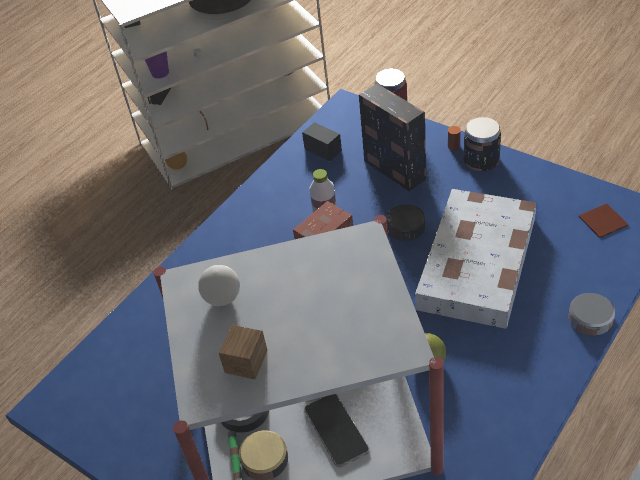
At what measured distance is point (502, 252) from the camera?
1810 mm

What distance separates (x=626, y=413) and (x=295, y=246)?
1.37 m

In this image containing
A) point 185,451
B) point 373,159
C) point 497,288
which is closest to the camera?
point 185,451

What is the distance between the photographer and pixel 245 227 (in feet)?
6.59

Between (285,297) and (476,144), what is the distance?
765mm

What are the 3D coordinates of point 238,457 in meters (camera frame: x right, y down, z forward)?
(-0.146, 0.390, 1.579)

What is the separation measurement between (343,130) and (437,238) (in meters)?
0.48

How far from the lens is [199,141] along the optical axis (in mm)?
3180

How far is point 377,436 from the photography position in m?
1.59

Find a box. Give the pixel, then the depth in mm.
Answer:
[393,136], 1957 mm

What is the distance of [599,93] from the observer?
3374 mm

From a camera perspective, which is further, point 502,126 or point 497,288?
point 502,126

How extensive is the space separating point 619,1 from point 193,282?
2954mm

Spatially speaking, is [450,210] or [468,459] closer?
[468,459]

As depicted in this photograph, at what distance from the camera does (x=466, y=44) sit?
3674mm

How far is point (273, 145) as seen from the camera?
335.7 cm

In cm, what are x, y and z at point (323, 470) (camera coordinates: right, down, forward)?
(0.6, 40.8, 155.8)

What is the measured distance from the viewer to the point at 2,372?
2.75 meters
